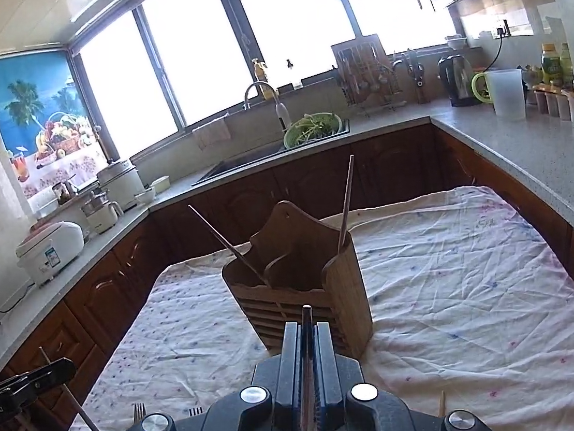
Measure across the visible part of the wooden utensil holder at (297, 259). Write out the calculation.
True span ≈ 19.5 cm
Opposite edges: (249, 241), (367, 340)
Apparent span = √((367 - 249)² + (340 - 241)²) = 154 px
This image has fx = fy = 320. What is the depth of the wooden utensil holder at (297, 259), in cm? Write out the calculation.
Distance from the camera = focal length · true span / apparent span = 320 · 19.5 / 154 = 40.5 cm
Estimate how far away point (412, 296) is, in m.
0.420
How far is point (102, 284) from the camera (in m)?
1.158
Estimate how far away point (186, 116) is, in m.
2.019
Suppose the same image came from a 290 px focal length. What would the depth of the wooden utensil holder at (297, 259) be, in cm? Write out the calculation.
Distance from the camera = focal length · true span / apparent span = 290 · 19.5 / 154 = 36.7 cm
